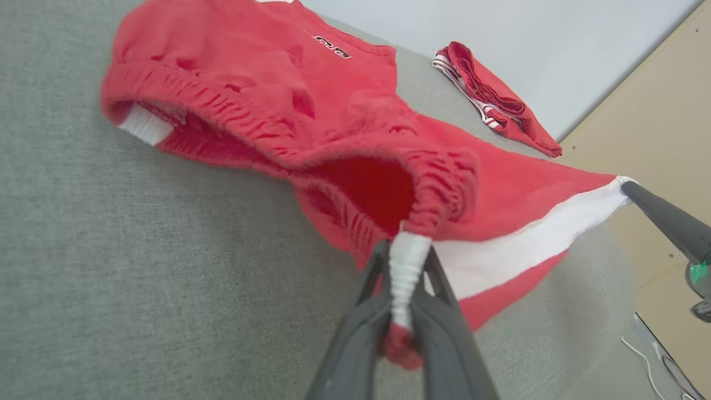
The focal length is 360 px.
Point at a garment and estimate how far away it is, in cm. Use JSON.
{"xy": [509, 116], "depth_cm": 49.4}
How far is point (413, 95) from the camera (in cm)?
39.7
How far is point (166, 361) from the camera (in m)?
0.13
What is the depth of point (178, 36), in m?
0.18
